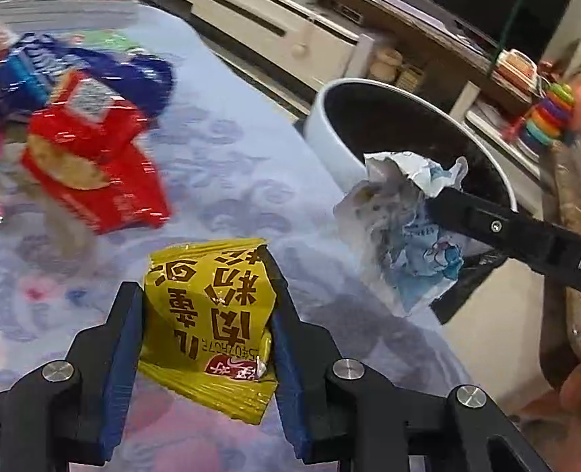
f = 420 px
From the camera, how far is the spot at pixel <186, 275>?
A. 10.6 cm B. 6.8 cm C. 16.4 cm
A.
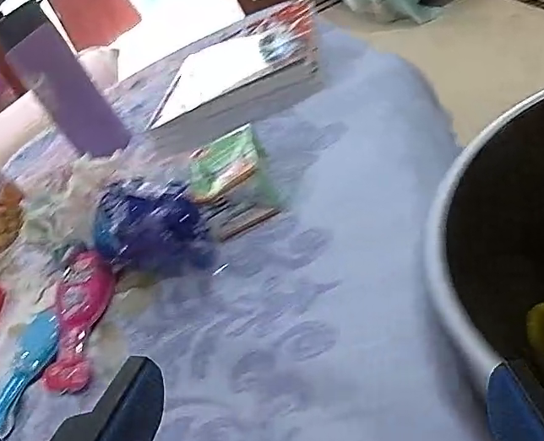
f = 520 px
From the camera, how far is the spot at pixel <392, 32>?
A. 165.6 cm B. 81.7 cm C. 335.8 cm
A.
